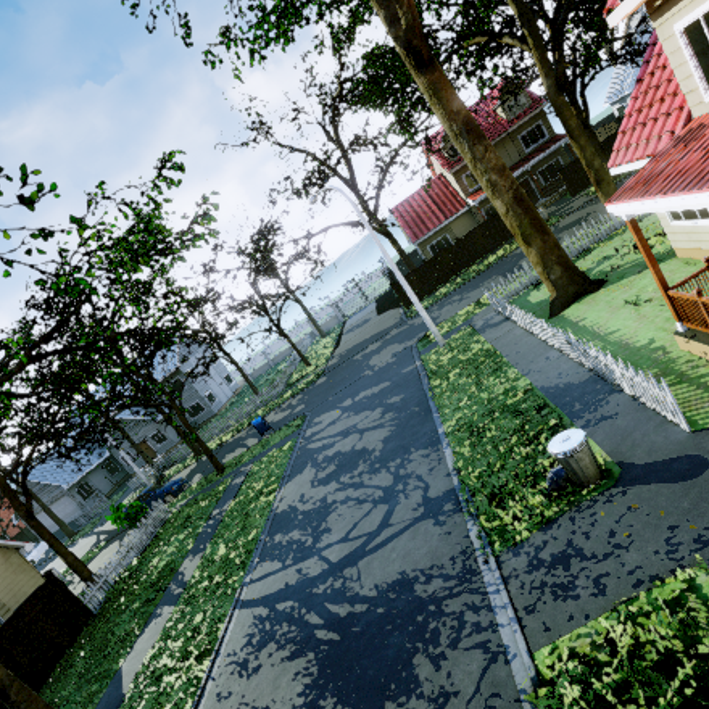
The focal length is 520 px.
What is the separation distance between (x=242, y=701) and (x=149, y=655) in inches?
212

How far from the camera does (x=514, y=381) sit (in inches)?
588

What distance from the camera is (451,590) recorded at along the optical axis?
28.7 ft

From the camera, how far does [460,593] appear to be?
28.1 feet

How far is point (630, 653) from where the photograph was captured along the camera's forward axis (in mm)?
5792

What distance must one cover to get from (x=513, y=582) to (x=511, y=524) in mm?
1465

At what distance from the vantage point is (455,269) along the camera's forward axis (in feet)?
128

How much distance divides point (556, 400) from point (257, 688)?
9159 mm

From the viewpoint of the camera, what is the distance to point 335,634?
9.59m

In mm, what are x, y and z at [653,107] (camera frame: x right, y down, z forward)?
(7321, -5966, 13193)

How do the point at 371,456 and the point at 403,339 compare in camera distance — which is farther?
the point at 403,339

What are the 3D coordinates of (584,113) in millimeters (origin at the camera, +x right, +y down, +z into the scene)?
(13956, -14404, 32720)

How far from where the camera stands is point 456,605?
8.35m

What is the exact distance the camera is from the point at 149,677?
40.6ft

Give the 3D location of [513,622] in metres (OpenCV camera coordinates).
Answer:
(2.37, 4.00, 7.27)

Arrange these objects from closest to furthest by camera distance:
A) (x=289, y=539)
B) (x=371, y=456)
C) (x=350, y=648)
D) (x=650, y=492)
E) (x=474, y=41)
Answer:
(x=650, y=492)
(x=350, y=648)
(x=289, y=539)
(x=371, y=456)
(x=474, y=41)

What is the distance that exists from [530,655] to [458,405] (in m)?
9.91

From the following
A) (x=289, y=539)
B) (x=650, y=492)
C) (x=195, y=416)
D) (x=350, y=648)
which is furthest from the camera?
(x=195, y=416)

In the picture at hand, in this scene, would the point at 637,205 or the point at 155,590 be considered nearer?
the point at 637,205

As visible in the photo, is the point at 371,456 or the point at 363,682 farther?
the point at 371,456

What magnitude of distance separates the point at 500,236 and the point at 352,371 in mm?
15777

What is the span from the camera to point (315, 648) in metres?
9.57

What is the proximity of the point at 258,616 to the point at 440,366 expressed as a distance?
12127 mm
